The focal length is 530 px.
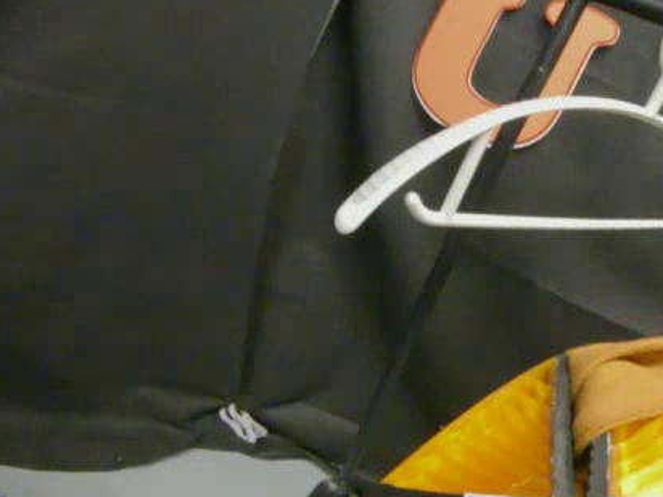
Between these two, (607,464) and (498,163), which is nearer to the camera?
(607,464)

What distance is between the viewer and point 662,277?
0.664 m

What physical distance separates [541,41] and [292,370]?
3.085 feet

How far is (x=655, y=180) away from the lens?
0.631 meters

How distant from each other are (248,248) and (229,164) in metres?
0.191

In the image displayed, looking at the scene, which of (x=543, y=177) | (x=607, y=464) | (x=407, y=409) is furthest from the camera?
(x=407, y=409)

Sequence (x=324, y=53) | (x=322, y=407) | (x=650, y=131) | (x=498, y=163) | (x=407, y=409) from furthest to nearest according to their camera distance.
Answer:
(x=322, y=407), (x=407, y=409), (x=324, y=53), (x=650, y=131), (x=498, y=163)

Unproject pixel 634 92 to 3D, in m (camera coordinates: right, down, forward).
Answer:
(0.432, -0.256, 0.616)

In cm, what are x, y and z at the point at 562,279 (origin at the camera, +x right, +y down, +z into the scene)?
(35.6, 6.2, 75.5)

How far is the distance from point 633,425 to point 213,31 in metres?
0.803

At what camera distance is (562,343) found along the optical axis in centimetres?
79.1

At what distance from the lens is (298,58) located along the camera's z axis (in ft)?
2.696

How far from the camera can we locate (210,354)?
111.2 centimetres

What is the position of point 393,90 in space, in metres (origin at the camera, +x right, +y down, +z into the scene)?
(0.096, -0.298, 0.833)

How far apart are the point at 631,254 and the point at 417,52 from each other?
0.515 metres

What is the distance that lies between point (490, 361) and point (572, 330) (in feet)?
0.570

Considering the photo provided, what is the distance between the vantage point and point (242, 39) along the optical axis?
0.764 meters

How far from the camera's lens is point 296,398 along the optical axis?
48.59 inches

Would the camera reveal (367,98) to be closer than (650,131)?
No

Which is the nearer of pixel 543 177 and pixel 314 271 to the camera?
pixel 543 177

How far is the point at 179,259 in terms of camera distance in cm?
94.6

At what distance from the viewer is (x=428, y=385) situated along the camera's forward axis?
1001mm

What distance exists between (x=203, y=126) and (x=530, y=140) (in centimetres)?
53.4
